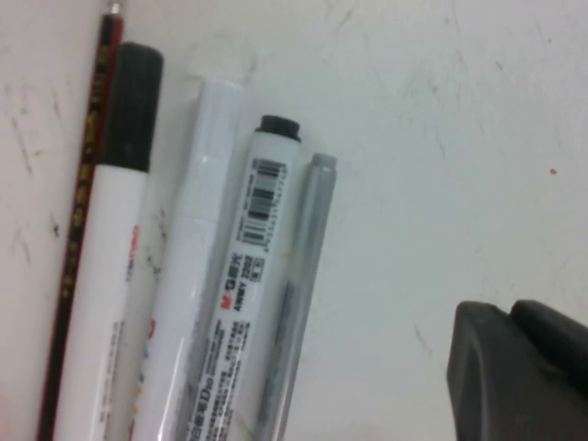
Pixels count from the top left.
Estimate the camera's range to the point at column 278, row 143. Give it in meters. about 0.175 meters
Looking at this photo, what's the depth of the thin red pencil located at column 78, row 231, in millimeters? about 179 millimeters
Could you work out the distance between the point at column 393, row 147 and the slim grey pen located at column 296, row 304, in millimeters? about 62 millimeters
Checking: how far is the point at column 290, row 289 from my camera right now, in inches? about 7.3 inches
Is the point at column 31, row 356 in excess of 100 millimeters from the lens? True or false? true
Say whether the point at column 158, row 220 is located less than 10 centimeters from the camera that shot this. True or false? false
